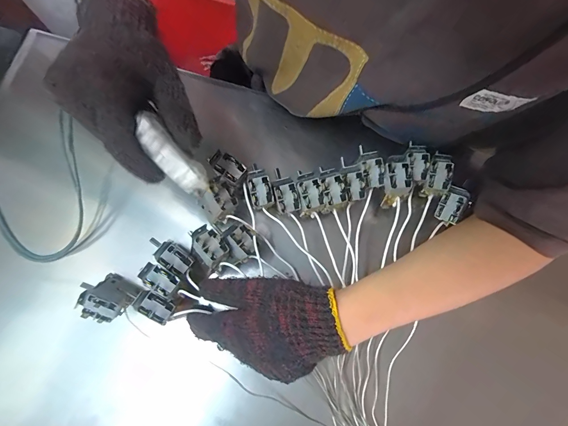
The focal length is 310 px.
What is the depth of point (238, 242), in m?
0.31
